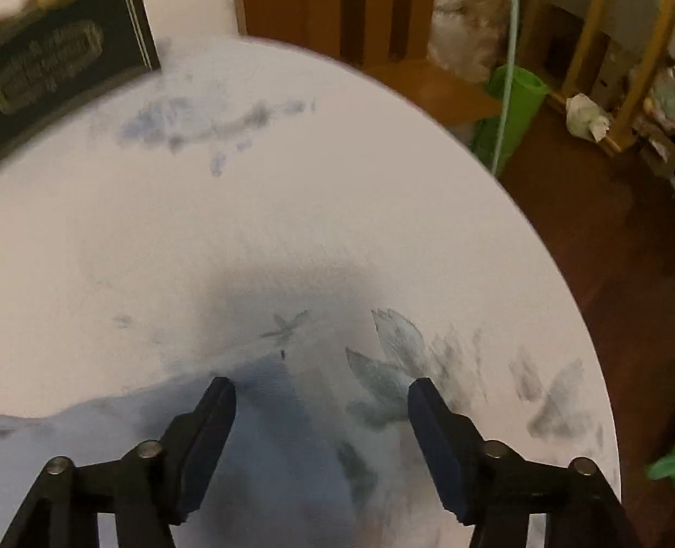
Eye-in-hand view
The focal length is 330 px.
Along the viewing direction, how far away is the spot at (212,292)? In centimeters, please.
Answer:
About 16.5 cm
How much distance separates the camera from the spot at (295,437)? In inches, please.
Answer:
About 5.1 in
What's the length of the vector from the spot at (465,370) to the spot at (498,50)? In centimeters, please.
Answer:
About 112.3 cm
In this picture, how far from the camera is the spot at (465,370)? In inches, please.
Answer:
About 5.8 in
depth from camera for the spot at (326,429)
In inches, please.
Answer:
About 5.2 in
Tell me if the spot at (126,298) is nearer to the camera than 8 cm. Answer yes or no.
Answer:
No
